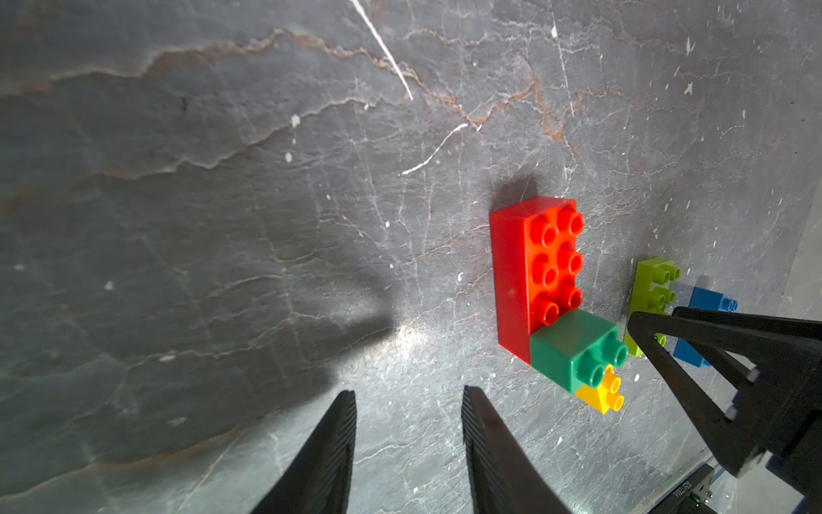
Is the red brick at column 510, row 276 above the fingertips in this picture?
yes
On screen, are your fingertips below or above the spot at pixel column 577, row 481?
above
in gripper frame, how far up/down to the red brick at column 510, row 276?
up by 2.3cm
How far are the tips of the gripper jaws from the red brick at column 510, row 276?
6.4cm
